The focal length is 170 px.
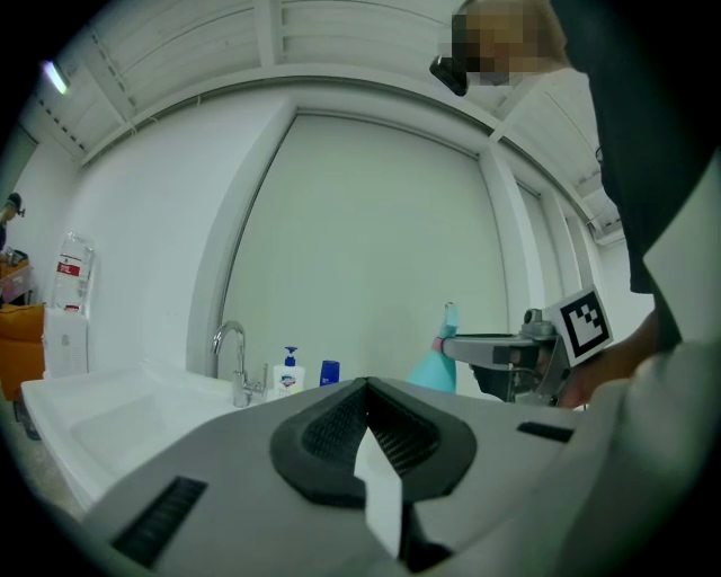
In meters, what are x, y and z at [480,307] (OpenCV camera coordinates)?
(0.653, 0.098, 0.831)

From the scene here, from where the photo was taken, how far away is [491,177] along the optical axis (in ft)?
3.204

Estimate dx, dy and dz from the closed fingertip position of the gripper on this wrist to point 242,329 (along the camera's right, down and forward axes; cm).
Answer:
(-33.8, 5.8, 29.5)

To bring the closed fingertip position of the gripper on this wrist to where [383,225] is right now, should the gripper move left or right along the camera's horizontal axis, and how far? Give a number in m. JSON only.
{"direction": "right", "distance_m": 0.095}

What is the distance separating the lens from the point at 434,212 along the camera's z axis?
34.73 inches

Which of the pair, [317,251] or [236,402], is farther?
[317,251]

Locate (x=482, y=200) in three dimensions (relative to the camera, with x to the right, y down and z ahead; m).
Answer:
(0.870, -0.650, 0.998)

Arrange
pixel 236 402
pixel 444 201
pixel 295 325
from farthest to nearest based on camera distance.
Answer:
pixel 444 201
pixel 295 325
pixel 236 402

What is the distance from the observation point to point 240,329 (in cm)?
39.4

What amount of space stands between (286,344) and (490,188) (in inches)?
65.47

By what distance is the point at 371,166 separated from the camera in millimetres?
870

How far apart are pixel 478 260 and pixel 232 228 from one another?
1292 millimetres

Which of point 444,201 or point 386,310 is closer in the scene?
point 386,310

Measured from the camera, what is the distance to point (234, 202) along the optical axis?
60.3 cm

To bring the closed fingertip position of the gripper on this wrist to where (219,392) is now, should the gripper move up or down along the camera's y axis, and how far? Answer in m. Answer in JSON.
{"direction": "down", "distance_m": 0.272}

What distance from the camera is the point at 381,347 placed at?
70.2 cm

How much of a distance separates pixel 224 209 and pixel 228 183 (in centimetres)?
11.9

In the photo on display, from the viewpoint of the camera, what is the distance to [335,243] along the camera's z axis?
747 mm

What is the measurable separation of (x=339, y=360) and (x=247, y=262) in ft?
1.923

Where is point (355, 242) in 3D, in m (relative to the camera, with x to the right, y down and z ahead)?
(-0.033, -0.215, 0.765)

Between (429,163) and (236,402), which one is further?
(429,163)

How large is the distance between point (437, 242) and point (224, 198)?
40.24 inches

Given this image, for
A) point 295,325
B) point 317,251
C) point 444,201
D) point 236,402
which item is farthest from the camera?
point 444,201

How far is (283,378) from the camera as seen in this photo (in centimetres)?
41.4

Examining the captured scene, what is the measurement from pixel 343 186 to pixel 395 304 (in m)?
0.665

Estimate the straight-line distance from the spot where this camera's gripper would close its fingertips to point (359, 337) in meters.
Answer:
0.603

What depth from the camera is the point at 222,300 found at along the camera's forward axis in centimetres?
61.1
